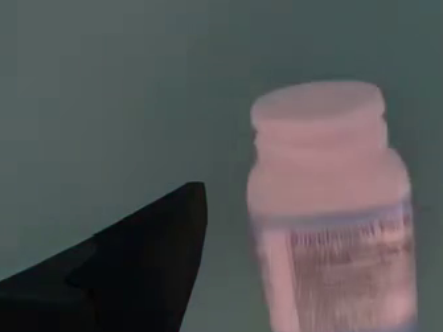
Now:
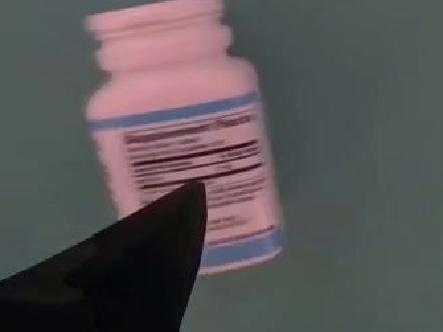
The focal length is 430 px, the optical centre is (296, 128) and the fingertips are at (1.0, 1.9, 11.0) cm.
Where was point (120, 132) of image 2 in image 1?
[287, 231]
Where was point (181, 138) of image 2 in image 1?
[341, 238]
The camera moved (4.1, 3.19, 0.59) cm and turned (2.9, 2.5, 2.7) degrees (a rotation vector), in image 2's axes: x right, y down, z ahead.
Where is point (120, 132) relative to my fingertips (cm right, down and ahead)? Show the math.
Match in image 1: (287, 231)
Lens distortion: small
Without the rotation = (287, 231) rotated by (-2.9, -2.5, -2.7) degrees = (273, 255)
Parallax in x = 273 - 120 = 153 px
Pixels from centre = 273 - 296 = -23 px
Depth = (focal length * move right - pixels from centre * move ahead) / parallax = (430 * 4.1 - (-23) * 0.59) / 153 = (1763 - (-13.57)) / 153 = 1776.57 / 153 = 11.6 cm
Right of the camera = (x - centre x) * depth / focal length = (120 - 296) * 11.6 / 430 = -4.7 cm
Down from the camera = (y - centre y) * depth / focal length = (132 - 128) * 11.6 / 430 = 0.1 cm
Offset = (right, down, depth) - fingertips = (-4.7, 0.1, 11.6) - (1.0, 1.9, 11.0) = (-5.7, -1.8, 0.6) cm
Would the fingertips close on that exact spot? no
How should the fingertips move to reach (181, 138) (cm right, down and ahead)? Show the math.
Match in image 1: (341, 238)
Lens distortion: small
Without the rotation = (341, 238) rotated by (-2.9, -2.5, -2.7) degrees = (328, 259)
Parallax in x = 328 - 181 = 147 px
Pixels from centre = 328 - 296 = 32 px
Depth = (focal length * move right - pixels from centre * move ahead) / parallax = (430 * 4.1 - 32 * 0.59) / 147 = (1763 - 18.88) / 147 = 1744.12 / 147 = 11.9 cm
Right of the camera = (x - centre x) * depth / focal length = (181 - 296) * 11.9 / 430 = -3.2 cm
Down from the camera = (y - centre y) * depth / focal length = (138 - 128) * 11.9 / 430 = 0.3 cm
Offset = (right, down, depth) - fingertips = (-3.2, 0.3, 11.9) - (1.0, 1.9, 11.0) = (-4.2, -1.6, 0.9) cm
Would the fingertips close on that exact spot? maybe
